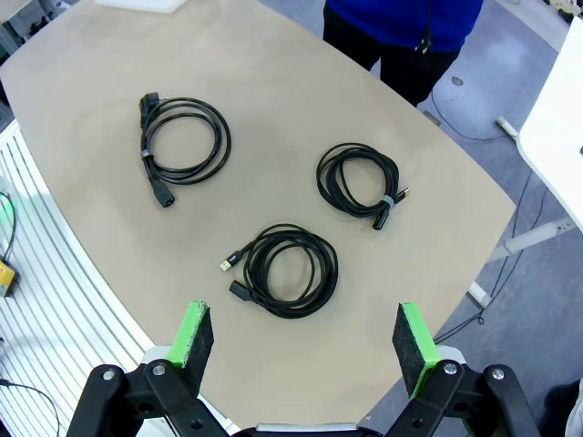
I'm trying to figure out if the surface at x=554, y=299 or the surface at x=333, y=56 is closer to the camera. Which? surface at x=333, y=56
Can you see whether the surface at x=350, y=171 or the surface at x=445, y=127 is farther from the camera? surface at x=445, y=127
farther from camera: the surface at x=476, y=350 or the surface at x=275, y=39? surface at x=476, y=350
Length of the straight line joining the surface at x=350, y=171 and the surface at x=265, y=156 (centimetres)? Just the number. 13.9
How far is the surface at x=265, y=156 from where the picture was taken (centimetres)? Just the number. 52.4
Length of the straight line joining the surface at x=554, y=299 and the surface at x=476, y=350 (centimetres)? Just the number. 59.4
